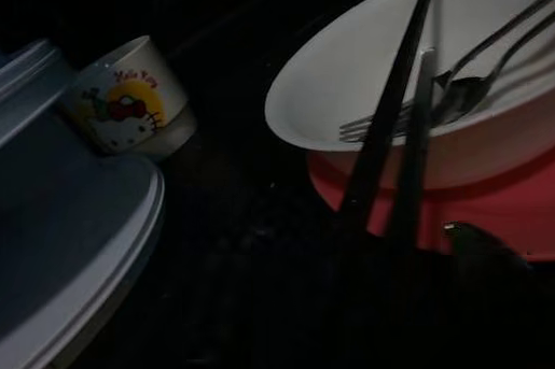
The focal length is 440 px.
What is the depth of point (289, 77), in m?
0.23
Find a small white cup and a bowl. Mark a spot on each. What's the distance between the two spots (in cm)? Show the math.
Small white cup: at (127, 96), depth ≈ 31.8 cm
Bowl: at (553, 85), depth ≈ 12.0 cm
Gap in the image plane ≈ 21.0 cm
Depth gap = 31.8 - 12.0 = 19.8 cm
Straight-line distance = √(gap in the image plane² + depth gap²) = √(21.0² + 19.8²) = 28.9 cm
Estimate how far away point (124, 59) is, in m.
0.31
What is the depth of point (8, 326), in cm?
22.8
